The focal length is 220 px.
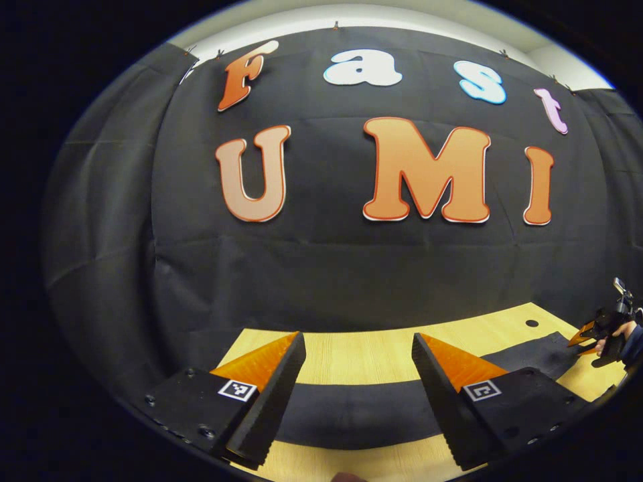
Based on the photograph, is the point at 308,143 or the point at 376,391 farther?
the point at 308,143

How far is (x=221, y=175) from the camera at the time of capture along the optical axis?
60.7cm

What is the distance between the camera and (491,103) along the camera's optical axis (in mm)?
382

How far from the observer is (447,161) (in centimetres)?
48.2

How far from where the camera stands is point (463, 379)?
0.068m

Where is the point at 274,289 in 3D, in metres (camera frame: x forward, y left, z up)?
(0.667, 0.156, -0.175)

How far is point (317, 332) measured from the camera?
0.687m

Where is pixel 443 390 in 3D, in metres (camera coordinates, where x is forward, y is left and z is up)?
(0.068, -0.055, -0.085)

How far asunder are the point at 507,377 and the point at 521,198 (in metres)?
0.729

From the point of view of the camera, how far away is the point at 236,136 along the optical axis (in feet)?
1.866

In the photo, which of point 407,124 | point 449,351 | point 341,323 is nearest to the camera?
point 449,351

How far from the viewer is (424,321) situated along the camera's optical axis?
0.629 meters

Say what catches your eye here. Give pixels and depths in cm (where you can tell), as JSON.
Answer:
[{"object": "table", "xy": [359, 361], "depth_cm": 50.3}, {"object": "jeans", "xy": [352, 416]}]

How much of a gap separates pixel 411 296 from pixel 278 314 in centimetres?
44.6

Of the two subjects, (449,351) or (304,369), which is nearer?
(449,351)

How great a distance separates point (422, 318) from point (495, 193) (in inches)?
20.94

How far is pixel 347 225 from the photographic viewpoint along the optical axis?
58.0 centimetres

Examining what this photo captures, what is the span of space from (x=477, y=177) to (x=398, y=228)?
0.992ft
